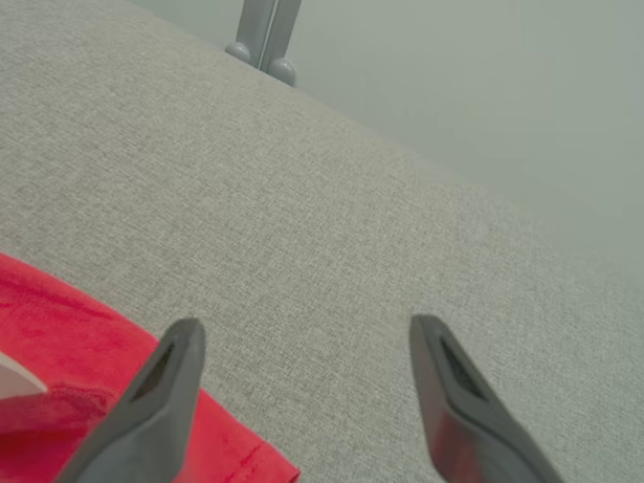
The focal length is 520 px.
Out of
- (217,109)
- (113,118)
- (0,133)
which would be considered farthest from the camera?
(217,109)

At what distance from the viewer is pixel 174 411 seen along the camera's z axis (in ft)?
0.268

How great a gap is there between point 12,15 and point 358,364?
315mm

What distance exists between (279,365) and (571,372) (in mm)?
174

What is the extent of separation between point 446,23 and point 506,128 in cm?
15.2

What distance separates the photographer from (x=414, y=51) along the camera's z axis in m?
0.691

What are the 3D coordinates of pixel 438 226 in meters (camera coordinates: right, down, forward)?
(0.075, -0.009, 0.345)

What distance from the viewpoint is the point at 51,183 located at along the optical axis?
9.47 inches

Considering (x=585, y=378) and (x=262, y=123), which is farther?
(x=262, y=123)

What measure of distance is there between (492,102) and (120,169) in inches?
21.64

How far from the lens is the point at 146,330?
0.206 m

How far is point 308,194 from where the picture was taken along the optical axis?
0.311 m

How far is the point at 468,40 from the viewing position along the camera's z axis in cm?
66.3

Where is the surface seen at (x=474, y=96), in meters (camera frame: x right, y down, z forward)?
(0.194, -0.183, 0.695)

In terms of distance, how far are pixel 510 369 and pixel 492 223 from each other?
13.7 cm

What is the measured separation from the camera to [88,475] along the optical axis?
6.5 centimetres

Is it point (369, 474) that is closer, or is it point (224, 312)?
point (369, 474)

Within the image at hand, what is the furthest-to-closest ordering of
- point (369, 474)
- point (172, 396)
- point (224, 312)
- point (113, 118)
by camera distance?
1. point (113, 118)
2. point (224, 312)
3. point (369, 474)
4. point (172, 396)

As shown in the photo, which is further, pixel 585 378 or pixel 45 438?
pixel 585 378

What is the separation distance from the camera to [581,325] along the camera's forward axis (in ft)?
1.083

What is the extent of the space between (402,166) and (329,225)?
0.122m

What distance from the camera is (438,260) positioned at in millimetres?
316

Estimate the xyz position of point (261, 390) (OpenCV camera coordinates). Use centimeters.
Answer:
(-2.5, 6.1, 20.7)
